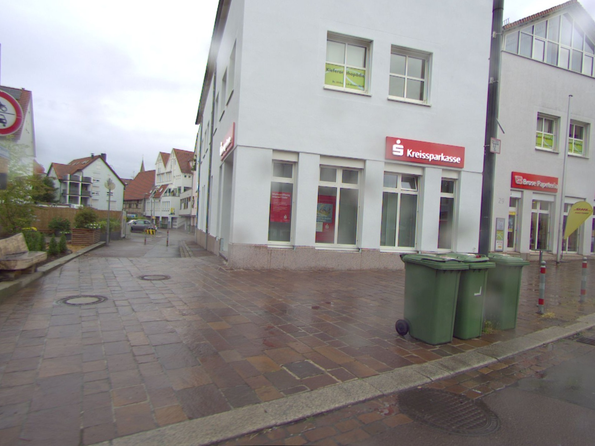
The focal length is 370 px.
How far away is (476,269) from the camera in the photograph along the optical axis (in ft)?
16.5

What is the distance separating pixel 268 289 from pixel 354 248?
297cm

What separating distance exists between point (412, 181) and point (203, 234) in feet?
32.5

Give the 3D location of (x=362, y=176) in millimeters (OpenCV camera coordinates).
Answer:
(1948, -1361, 11255)

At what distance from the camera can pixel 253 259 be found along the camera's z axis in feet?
33.2

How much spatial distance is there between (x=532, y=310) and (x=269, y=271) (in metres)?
6.10

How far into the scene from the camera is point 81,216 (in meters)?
15.6

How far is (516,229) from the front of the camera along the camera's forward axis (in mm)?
16931

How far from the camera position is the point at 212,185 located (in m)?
15.5

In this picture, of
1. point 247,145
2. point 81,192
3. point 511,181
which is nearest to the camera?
point 247,145

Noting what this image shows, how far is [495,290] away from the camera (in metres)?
5.50

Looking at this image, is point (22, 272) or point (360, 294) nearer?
point (22, 272)

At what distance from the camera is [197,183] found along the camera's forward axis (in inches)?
1042

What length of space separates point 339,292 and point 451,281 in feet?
21.4

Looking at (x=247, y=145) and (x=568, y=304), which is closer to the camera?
(x=568, y=304)

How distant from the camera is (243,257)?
10.1 metres

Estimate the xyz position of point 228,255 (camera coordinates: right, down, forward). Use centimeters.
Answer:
(-191, 84, 990)

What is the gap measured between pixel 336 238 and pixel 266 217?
252 centimetres

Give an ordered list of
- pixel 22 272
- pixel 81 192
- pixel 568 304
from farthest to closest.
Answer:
pixel 81 192, pixel 568 304, pixel 22 272

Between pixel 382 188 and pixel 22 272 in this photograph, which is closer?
pixel 22 272

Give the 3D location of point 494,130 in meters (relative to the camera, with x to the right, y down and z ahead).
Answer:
(2.80, -1.28, 5.41)

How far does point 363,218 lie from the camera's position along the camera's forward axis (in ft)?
36.9

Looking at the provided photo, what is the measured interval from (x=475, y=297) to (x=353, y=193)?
6.80 m
